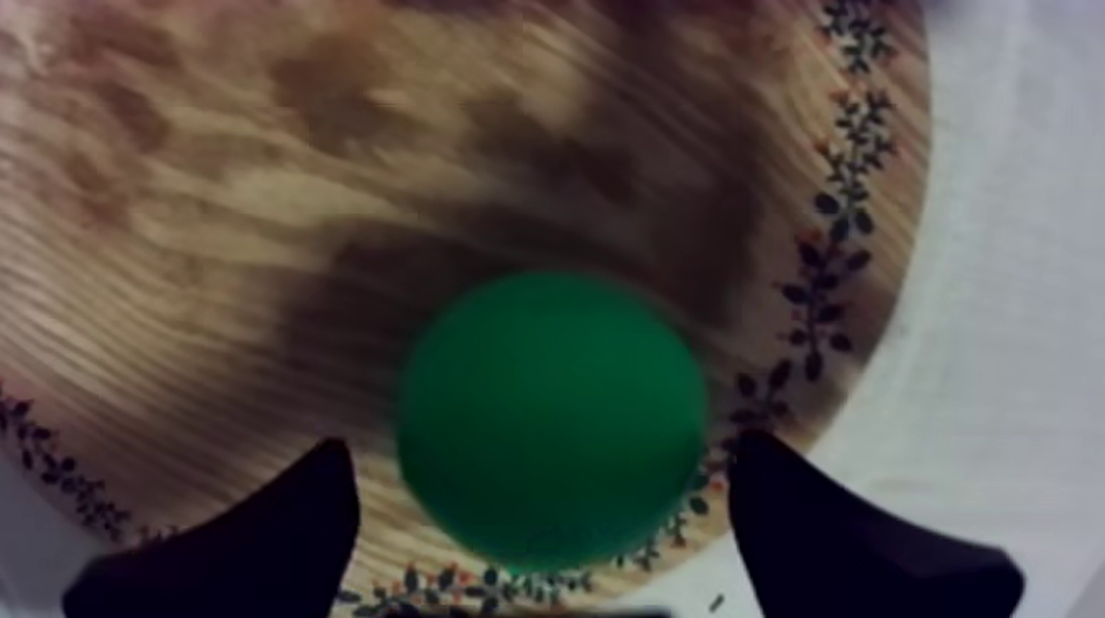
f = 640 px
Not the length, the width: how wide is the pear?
2.3 inches

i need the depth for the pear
4.3 inches

